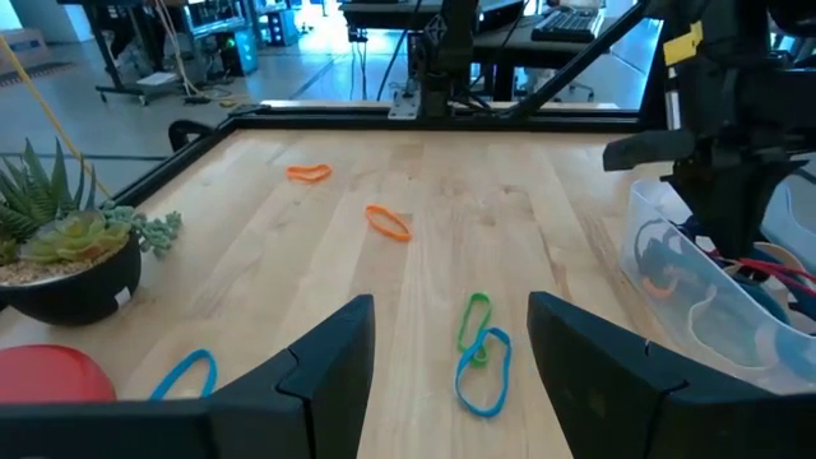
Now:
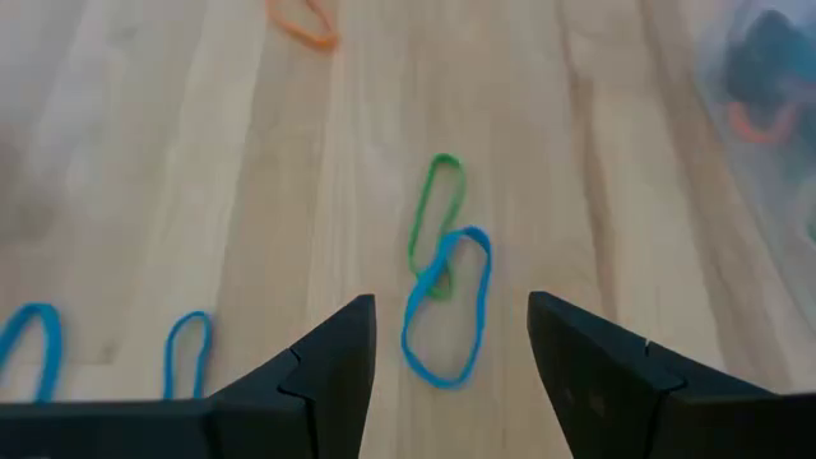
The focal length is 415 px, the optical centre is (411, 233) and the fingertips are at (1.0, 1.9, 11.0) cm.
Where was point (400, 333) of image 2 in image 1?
[453, 382]
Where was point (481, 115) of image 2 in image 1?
[499, 276]
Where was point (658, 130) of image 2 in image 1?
[605, 291]
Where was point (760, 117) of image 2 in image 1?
[660, 284]
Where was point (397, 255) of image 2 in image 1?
[450, 341]
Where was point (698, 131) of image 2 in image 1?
[629, 293]
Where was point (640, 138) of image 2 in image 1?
[596, 294]
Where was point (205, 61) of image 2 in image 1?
[329, 241]
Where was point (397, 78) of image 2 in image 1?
[447, 256]
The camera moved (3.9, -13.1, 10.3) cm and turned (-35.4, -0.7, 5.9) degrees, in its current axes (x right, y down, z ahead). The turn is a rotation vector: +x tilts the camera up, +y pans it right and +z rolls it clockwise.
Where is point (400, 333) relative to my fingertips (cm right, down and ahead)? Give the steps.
Same point in image 1: (453, 382)
Lens distortion: small
With the camera's turn undone = (453, 382) rotated by (35.4, 0.7, -5.9) degrees = (459, 112)
Shift in y = 112 - 333 = -221 px
Pixels from centre = 112 - 233 = -121 px
Depth = (focal length * move down - pixels from centre * move ahead) / shift = (415 * (-13.1) - (-121) * 10.3) / (-221) = (-5436.5 - (-1246.3)) / (-221) = -4190.2 / (-221) = 19.0 cm
Right of the camera = (x - centre x) * depth / focal length = (400 - 411) * 19.0 / 415 = -0.5 cm
Down from the camera = (y - centre y) * depth / focal length = (333 - 233) * 19.0 / 415 = 4.6 cm
Offset = (right, down, depth) - fingertips = (-0.5, 4.6, 19.0) - (1.0, 1.9, 11.0) = (-1.5, 2.7, 8.0) cm
If I closed now, would that point be between the fingertips? no
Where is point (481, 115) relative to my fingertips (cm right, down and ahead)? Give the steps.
Same point in image 1: (499, 276)
Lens distortion: small
With the camera's turn undone = (499, 276) rotated by (35.4, 0.7, -5.9) degrees = (508, -14)
Shift in y = -14 - 115 = -129 px
Pixels from centre = -14 - 233 = -247 px
Depth = (focal length * move down - pixels from centre * move ahead) / shift = (415 * (-13.1) - (-247) * 10.3) / (-129) = (-5436.5 - (-2544.1)) / (-129) = -2892.4 / (-129) = 22.4 cm
Right of the camera = (x - centre x) * depth / focal length = (481 - 411) * 22.4 / 415 = 3.8 cm
Down from the camera = (y - centre y) * depth / focal length = (115 - 233) * 22.4 / 415 = -6.4 cm
Offset = (right, down, depth) - fingertips = (3.8, -6.4, 22.4) - (1.0, 1.9, 11.0) = (2.8, -8.3, 11.4) cm
If I closed now, would that point be between the fingertips? no
